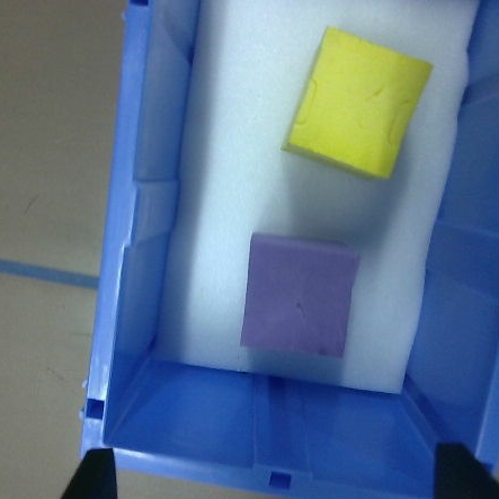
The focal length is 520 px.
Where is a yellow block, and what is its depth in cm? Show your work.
Pixel: (359, 101)
Opposite edges: (336, 163), (380, 45)
Size in pixels = sqrt((380 - 336)**2 + (163 - 45)**2) = 126 px
Physical size ~ 6.3 cm
Distance = focal length * physical size / size in pixels = 520 * 6.3 / 126 = 26.0 cm
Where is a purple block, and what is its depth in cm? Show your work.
Pixel: (300, 295)
Opposite edges: (294, 351), (305, 240)
Size in pixels = sqrt((305 - 294)**2 + (351 - 240)**2) = 112 px
Physical size ~ 6.3 cm
Distance = focal length * physical size / size in pixels = 520 * 6.3 / 112 = 29.2 cm
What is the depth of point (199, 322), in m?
0.355
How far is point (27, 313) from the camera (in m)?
0.399
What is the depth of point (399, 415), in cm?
34.1
